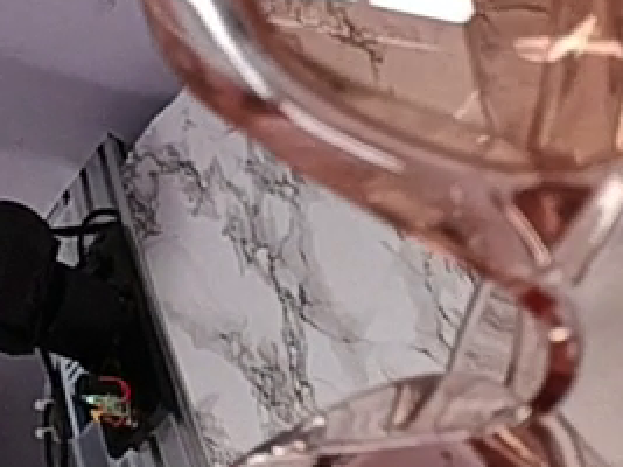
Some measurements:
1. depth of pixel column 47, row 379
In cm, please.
63.7 centimeters
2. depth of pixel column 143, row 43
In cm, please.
69.1 centimeters
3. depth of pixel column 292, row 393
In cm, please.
43.9 centimeters
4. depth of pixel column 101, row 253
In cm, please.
63.6 centimeters
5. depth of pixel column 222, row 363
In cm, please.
48.9 centimeters
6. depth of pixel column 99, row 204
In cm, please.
69.5 centimeters
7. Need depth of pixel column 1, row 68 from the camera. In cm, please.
68.0 centimeters
